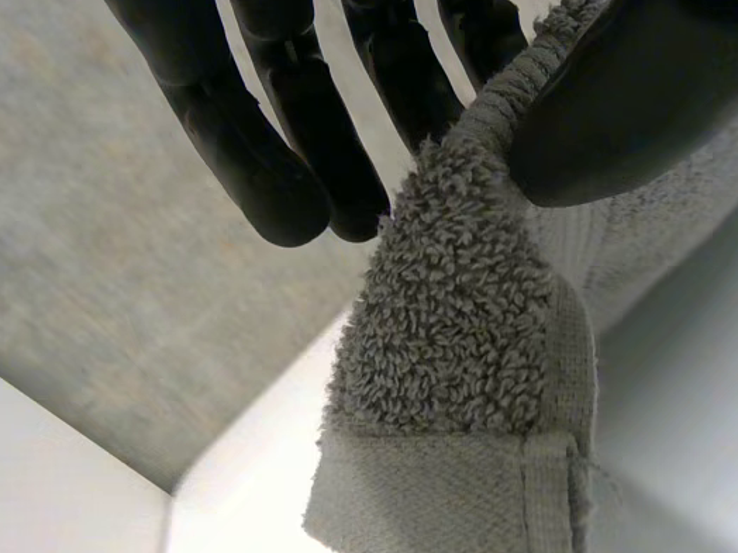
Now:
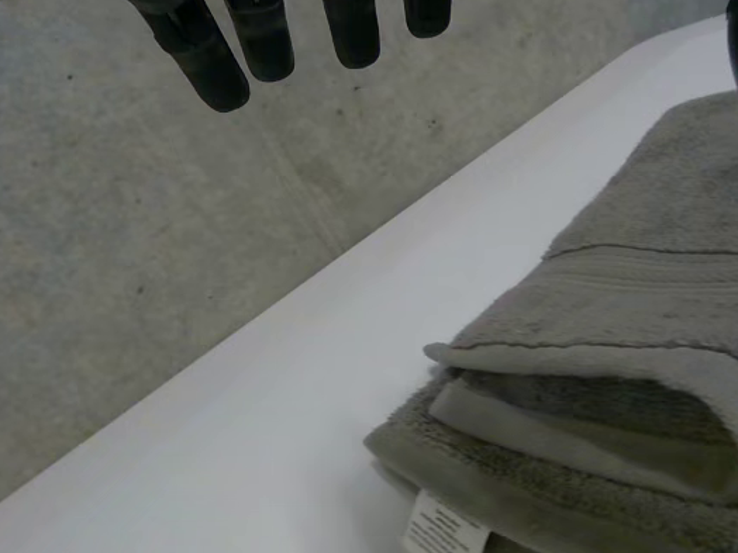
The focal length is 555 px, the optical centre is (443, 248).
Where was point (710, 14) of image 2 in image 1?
out of view
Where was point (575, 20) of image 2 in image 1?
out of view
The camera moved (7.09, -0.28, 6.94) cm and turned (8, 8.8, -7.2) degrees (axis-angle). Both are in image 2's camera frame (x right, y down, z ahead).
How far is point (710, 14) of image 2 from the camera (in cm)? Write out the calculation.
Same point in image 1: out of view, so can't triangulate
Depth ≈ 105.5 cm
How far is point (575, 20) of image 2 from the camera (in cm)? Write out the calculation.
Same point in image 1: out of view, so can't triangulate
Depth ≈ 88.8 cm
